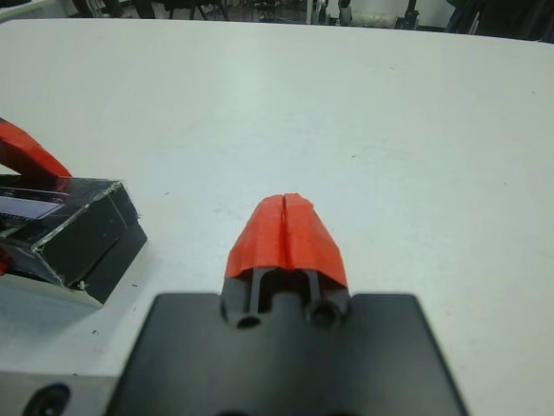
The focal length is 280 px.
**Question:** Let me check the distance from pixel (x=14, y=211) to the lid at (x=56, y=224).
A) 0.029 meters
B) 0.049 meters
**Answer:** A

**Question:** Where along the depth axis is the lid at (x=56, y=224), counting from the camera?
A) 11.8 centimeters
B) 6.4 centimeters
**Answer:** A

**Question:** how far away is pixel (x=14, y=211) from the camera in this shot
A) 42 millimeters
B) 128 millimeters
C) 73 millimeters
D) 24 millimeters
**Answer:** B

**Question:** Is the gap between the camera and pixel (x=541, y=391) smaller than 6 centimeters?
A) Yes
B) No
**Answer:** B

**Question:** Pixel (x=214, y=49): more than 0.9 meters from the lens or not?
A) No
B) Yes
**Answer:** A

